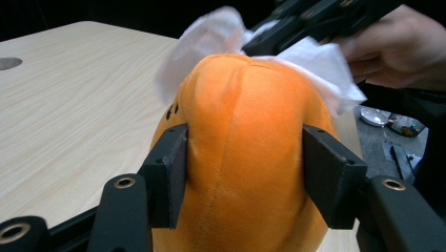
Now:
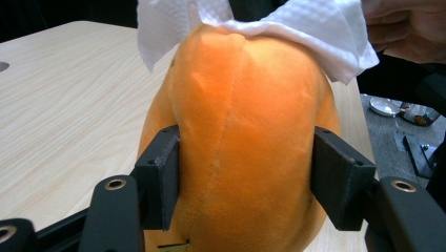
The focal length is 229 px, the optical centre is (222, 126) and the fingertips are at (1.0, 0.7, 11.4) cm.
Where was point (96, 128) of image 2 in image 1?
[110, 124]
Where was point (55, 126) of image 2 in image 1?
[71, 121]
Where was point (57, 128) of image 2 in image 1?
[73, 123]
